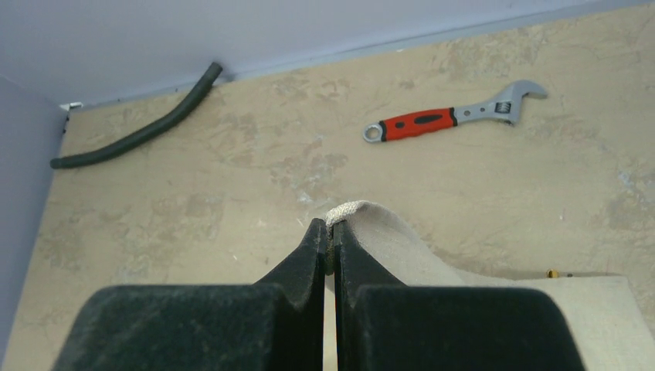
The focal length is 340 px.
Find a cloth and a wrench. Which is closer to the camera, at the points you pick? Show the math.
Cloth: at (594, 301), depth ≈ 37.2 cm
Wrench: at (419, 123), depth ≈ 48.3 cm
Depths: 37.2 < 48.3
Answer: cloth
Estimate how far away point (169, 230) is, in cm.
55.4
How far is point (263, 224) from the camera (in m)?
0.514
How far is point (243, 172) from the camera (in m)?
0.552
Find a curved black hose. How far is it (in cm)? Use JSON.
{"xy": [80, 160], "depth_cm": 63.2}
